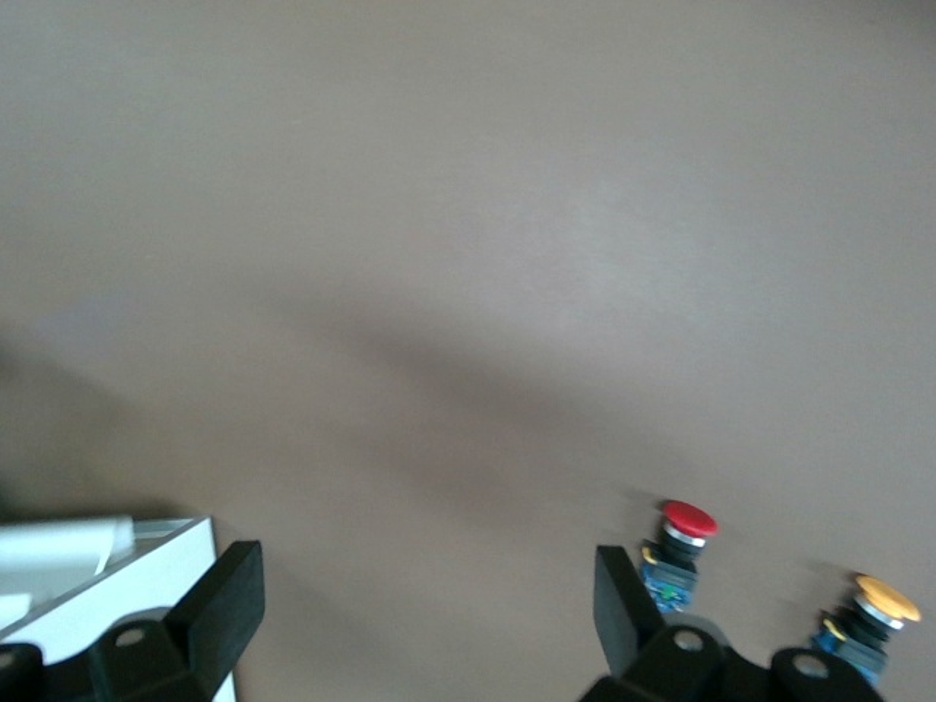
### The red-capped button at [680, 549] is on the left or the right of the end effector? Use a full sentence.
For alignment with the red-capped button at [680, 549], the direction of travel is right.

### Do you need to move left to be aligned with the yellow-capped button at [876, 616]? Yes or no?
no

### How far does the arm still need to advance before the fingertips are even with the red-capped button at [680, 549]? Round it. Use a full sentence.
Looking down the gripper's axis, the fingertips are behind the red-capped button at [680, 549] by 23 centimeters.

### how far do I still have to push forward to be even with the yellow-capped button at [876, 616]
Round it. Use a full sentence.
The approach-axis offset between the TCP and the yellow-capped button at [876, 616] is 21 centimeters.

